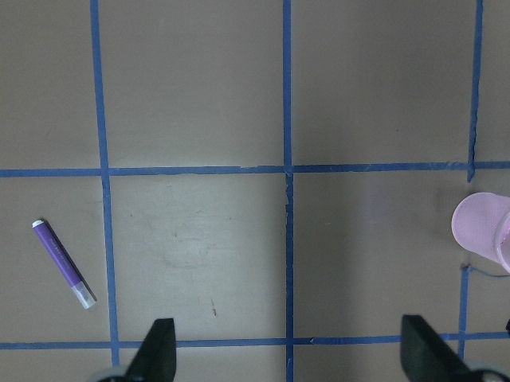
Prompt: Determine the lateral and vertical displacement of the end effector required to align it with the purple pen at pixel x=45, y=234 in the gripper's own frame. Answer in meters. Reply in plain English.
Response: In the gripper's own frame, pointing the fingers straight at the purple pen at pixel x=45, y=234 calls for a shift of 0.293 metres to the left and 0.034 metres down.

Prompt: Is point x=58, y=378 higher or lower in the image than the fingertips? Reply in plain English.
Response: In the image, point x=58, y=378 appears lower than the fingertips.

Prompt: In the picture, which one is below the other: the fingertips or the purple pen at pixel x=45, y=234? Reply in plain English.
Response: In the picture, the fingertips are below the purple pen at pixel x=45, y=234.

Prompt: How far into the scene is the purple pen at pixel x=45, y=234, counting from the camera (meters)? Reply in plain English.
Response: The depth at the purple pen is 0.483 metres.

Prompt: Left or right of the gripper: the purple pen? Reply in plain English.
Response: In this image, the purple pen sits on the gripper's left.

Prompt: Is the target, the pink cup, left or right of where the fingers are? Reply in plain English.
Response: For alignment with the pink cup, the direction of travel is right.

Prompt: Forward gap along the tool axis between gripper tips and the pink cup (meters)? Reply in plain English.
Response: Along the gripper's pointing direction, the pink cup lies ahead of the fingertips by 0.275 metres.

